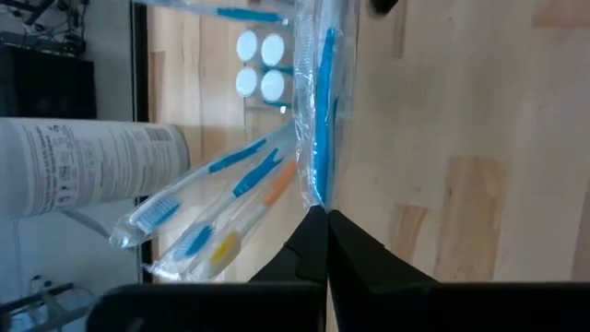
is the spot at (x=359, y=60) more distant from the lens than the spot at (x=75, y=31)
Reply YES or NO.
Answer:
NO
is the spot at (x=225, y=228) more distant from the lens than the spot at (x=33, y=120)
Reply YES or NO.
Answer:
NO
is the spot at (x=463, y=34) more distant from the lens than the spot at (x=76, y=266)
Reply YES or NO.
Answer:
NO
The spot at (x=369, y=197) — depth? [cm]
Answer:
I'd estimate 28.7 cm.
